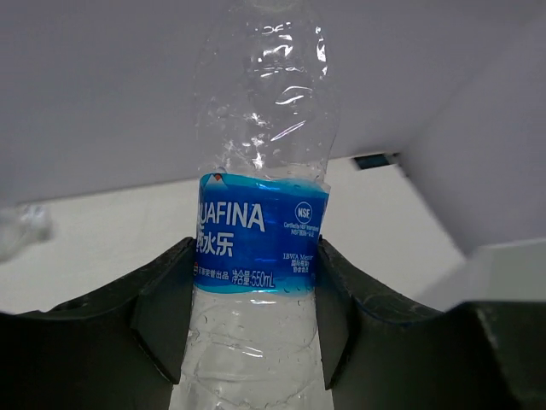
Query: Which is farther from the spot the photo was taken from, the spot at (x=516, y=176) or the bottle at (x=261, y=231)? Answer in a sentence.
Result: As for the spot at (x=516, y=176) and the bottle at (x=261, y=231), the farther away is the spot at (x=516, y=176).
